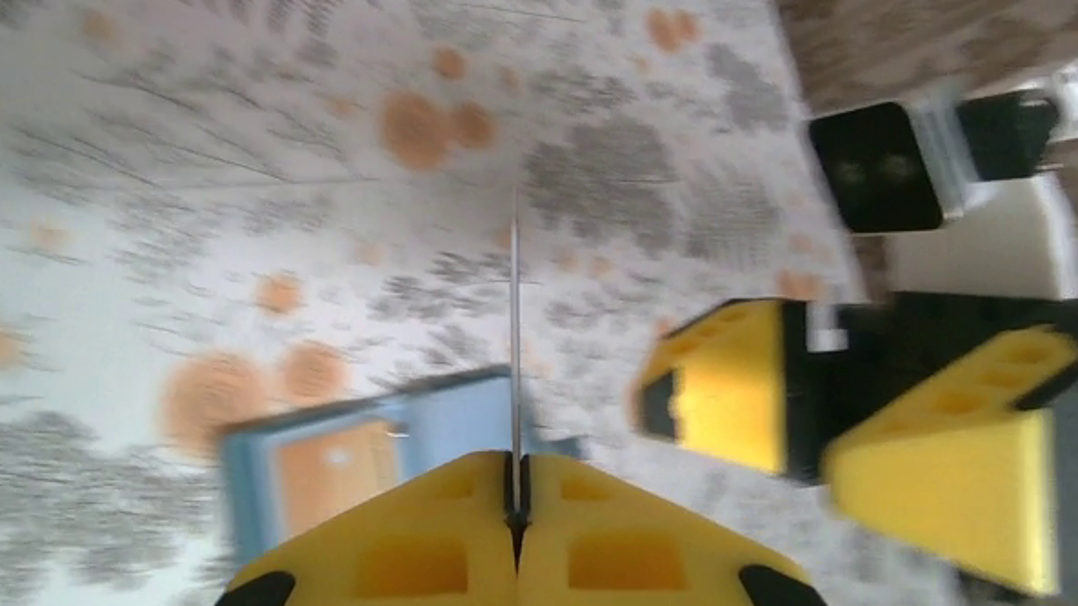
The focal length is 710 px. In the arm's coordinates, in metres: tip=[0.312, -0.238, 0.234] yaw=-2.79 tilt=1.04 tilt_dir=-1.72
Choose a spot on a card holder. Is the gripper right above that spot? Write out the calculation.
Card holder: at (442, 428)
Going straight down, the gripper lands at: (133, 518)
Offset right in the picture: about 0.125 m
Offset up in the picture: about 0.039 m
Picture right, in the arm's axes = (cos(yaw), sin(yaw)) = (cos(-2.79), sin(-2.79)) = (-0.939, -0.344)
Picture up, in the arm's axes = (-sin(yaw), cos(yaw)) = (0.344, -0.939)
Move = offset right * picture right + offset up * picture up = 0.125 * (-0.939, -0.344) + 0.039 * (0.344, -0.939) = (-0.104, -0.080) m
Target = tip + move = (0.312, -0.238) + (-0.104, -0.080) = (0.208, -0.318) m
Distance to move = sqrt((-0.104)^2 + (-0.080)^2) = 0.131 m
Lined up (within 0.02 m)? 0.131 >= 0.02, so no
